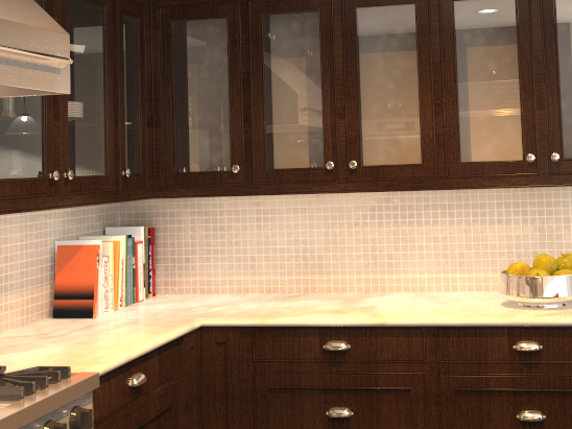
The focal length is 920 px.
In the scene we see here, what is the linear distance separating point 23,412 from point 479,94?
202cm

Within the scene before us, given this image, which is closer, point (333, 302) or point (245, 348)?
point (245, 348)

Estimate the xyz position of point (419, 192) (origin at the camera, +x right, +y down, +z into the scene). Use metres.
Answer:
(0.56, -0.09, 3.85)

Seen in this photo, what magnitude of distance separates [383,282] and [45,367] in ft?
5.56

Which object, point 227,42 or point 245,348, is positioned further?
point 227,42

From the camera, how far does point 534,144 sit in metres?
3.41

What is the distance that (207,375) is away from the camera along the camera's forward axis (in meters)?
3.49

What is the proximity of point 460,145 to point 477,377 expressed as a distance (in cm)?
86

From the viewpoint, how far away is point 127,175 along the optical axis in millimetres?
3566

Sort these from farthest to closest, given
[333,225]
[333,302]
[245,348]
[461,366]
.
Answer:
1. [333,225]
2. [333,302]
3. [245,348]
4. [461,366]

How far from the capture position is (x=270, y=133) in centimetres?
370

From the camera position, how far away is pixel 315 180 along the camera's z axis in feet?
12.0

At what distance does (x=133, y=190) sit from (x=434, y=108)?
1.22 m

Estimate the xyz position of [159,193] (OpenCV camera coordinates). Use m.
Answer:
(-0.52, -0.09, 3.84)

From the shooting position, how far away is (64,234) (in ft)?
12.3

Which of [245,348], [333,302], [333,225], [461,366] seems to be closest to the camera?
[461,366]

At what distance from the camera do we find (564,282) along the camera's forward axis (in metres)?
3.24

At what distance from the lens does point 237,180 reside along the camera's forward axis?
3.75 metres

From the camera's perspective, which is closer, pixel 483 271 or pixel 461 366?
pixel 461 366

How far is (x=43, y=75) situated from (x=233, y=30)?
138 centimetres

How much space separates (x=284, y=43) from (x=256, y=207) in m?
0.76

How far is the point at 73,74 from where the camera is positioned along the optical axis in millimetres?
3228

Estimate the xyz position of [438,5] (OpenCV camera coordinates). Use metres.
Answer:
(0.59, -0.81, 3.48)
